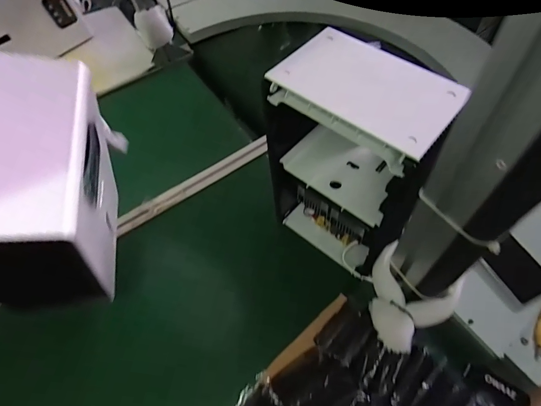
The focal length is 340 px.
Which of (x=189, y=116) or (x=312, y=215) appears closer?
(x=312, y=215)

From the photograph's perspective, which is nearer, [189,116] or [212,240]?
[212,240]

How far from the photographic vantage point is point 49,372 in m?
0.771

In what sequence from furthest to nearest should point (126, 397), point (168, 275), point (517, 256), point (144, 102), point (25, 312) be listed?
point (144, 102)
point (25, 312)
point (168, 275)
point (126, 397)
point (517, 256)

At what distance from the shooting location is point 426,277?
0.323 meters

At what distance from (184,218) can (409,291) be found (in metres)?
0.494

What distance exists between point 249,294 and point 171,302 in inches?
6.01

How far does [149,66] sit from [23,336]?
0.726m

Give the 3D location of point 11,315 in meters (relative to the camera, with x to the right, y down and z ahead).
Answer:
(-0.542, 0.236, 0.742)

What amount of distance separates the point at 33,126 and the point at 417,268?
45.4 cm

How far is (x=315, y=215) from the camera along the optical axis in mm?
661

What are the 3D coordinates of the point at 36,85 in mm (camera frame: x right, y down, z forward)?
(-263, -133, 398)

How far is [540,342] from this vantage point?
508mm

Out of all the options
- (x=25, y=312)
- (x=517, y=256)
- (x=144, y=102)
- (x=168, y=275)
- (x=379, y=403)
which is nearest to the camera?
(x=379, y=403)

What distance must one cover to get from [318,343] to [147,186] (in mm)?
725

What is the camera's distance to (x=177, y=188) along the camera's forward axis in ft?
2.507

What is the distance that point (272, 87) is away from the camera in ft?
1.300

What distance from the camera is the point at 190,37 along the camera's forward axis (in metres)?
1.026

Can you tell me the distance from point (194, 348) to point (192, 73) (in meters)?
0.754

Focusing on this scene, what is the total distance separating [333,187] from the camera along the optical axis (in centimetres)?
49.8

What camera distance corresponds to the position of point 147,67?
97.0cm

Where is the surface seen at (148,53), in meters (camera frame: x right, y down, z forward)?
(-0.343, -0.422, 0.976)

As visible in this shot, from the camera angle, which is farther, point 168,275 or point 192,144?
point 192,144
